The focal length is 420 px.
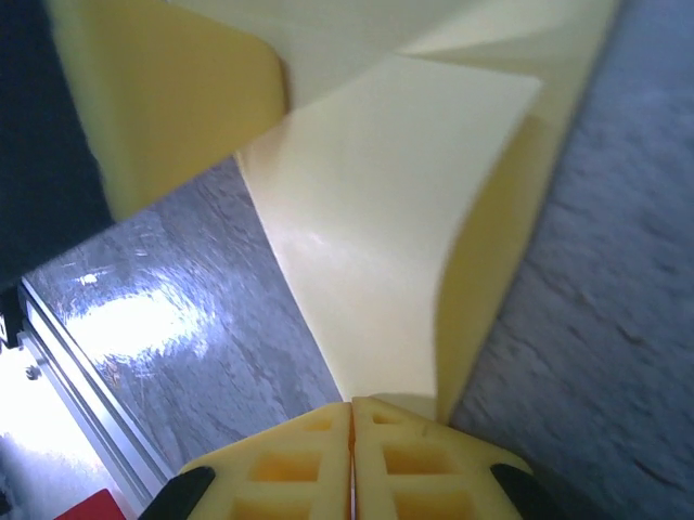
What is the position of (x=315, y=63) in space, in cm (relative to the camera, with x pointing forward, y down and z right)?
(8.0, -3.7, -0.6)

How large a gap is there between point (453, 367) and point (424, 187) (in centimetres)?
3.3

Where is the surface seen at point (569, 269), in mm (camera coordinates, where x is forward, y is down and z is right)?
(61, 1, 32)

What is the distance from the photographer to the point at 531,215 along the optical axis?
0.06 metres

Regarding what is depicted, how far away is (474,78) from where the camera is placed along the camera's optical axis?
0.201 feet

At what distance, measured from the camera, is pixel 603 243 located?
57 millimetres

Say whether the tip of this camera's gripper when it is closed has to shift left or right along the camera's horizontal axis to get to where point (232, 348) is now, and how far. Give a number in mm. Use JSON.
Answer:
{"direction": "left", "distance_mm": 35}

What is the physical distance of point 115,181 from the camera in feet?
0.21

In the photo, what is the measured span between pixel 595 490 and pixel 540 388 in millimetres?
18

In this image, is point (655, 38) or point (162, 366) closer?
point (655, 38)

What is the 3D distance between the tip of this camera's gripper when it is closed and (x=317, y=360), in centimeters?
1.7

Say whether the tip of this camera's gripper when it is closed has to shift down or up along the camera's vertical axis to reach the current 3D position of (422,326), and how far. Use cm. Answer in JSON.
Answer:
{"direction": "up", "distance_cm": 2.4}

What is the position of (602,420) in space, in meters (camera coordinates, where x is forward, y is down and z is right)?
(0.063, 0.024, 0.038)

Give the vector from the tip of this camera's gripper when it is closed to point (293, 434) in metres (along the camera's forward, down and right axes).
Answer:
(-0.019, -0.004, -0.011)

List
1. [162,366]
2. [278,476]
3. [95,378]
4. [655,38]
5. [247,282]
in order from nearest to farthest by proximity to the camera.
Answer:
[655,38] → [278,476] → [247,282] → [162,366] → [95,378]

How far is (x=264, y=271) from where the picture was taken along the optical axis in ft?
0.35

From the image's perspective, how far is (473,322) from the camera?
0.07 meters

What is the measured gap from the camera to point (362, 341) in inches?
3.42

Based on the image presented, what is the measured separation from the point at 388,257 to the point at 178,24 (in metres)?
0.05

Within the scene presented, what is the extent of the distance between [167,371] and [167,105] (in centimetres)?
12.1

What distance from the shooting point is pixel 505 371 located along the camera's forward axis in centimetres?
7.1

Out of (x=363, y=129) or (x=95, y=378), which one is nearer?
(x=363, y=129)

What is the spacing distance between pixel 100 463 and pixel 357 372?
24.3cm

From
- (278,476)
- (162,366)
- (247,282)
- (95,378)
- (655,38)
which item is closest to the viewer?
(655,38)

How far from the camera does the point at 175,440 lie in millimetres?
170

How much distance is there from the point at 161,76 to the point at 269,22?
1.22 inches

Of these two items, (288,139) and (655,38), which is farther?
(288,139)
